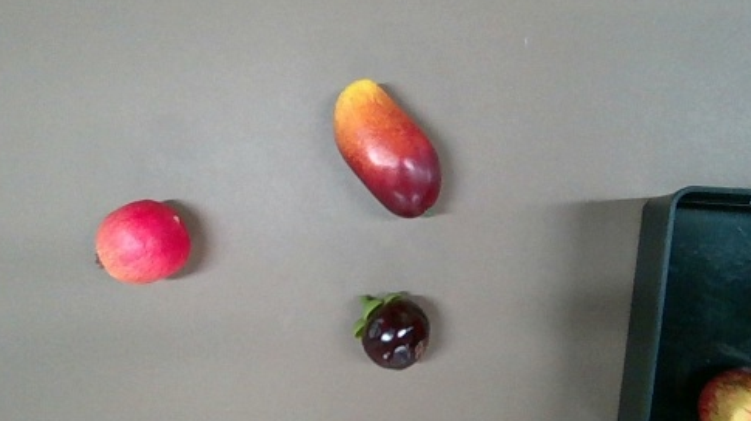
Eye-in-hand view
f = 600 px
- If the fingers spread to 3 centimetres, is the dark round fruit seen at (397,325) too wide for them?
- yes
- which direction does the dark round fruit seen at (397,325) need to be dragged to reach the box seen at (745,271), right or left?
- right
